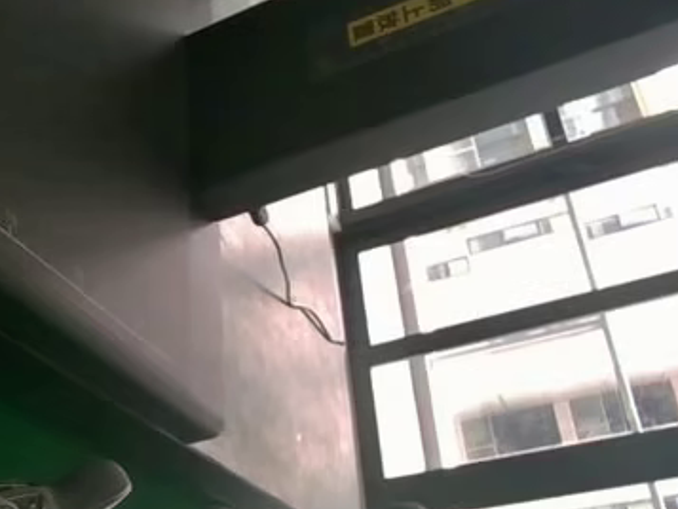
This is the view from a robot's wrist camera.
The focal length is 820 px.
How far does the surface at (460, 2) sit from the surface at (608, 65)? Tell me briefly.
Measured point to point, the surface at (608, 65) and the surface at (460, 2) are 9.1 centimeters apart.
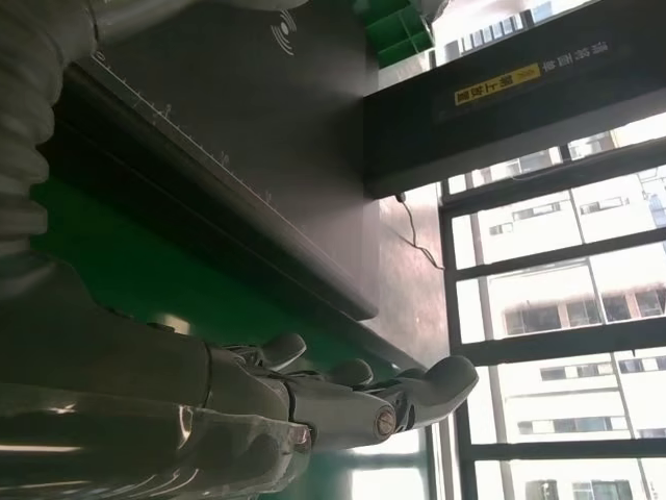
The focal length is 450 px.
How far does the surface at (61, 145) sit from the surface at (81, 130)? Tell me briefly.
Measured point to point, the surface at (81, 130) and the surface at (61, 145) are 1.7 centimeters apart.
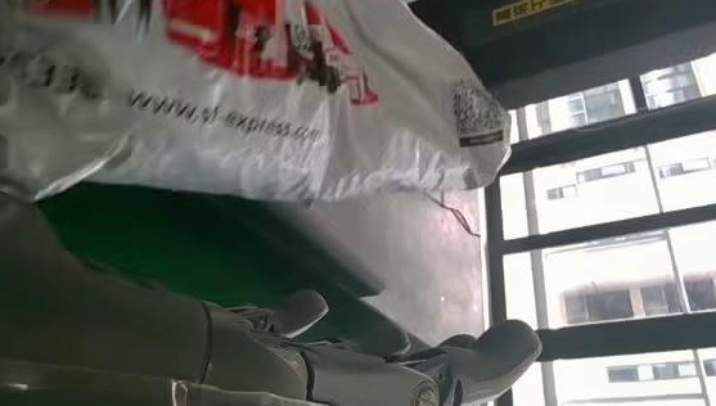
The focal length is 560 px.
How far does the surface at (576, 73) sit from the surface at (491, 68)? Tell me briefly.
Measured point to point, the surface at (491, 68) and the surface at (576, 73) are 6.6 centimeters apart.
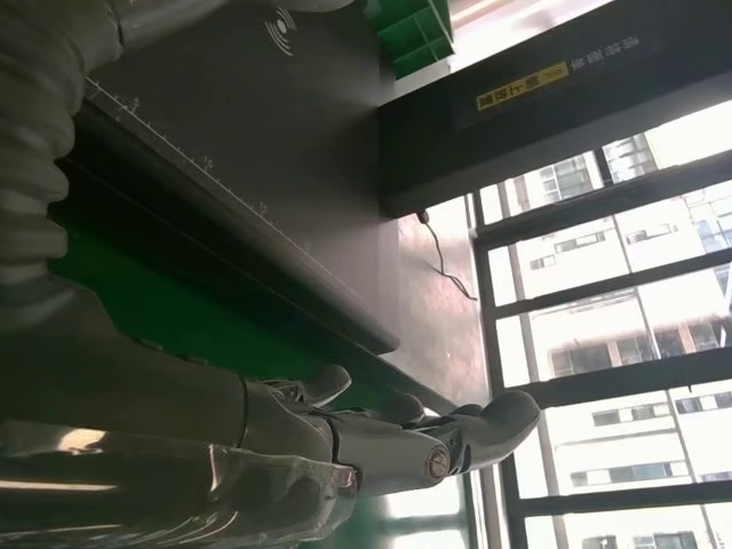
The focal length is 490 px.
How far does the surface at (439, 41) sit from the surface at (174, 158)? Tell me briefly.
Measured point to point, the surface at (174, 158) and the surface at (439, 41) are 49.1 centimeters apart.
